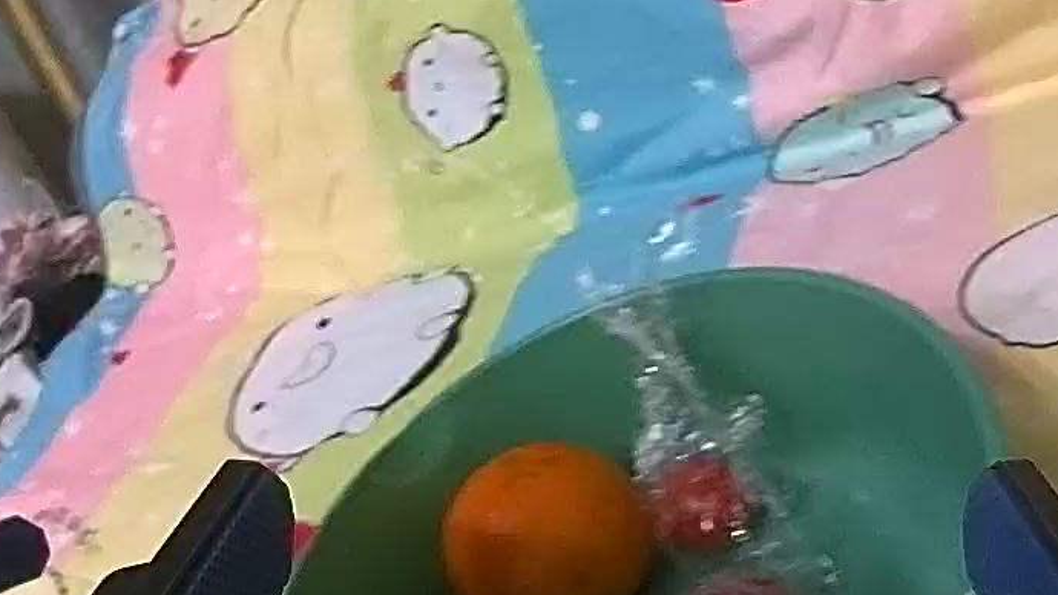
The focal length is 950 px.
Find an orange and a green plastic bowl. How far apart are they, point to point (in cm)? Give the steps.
Orange: at (549, 522), depth ~ 26.9 cm
Green plastic bowl: at (882, 419), depth ~ 26.1 cm
Offset in the image plane ~ 10.1 cm
Depth offset = 26.9 - 26.1 = 0.8 cm
Distance = sqrt(offset in the image plane**2 + depth offset**2) = sqrt(10.1**2 + 0.8**2) = 10.1 cm
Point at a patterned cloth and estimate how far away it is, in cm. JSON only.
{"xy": [592, 45], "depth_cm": 51.8}
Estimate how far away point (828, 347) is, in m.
0.27
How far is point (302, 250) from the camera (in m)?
0.63
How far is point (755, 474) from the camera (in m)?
0.29
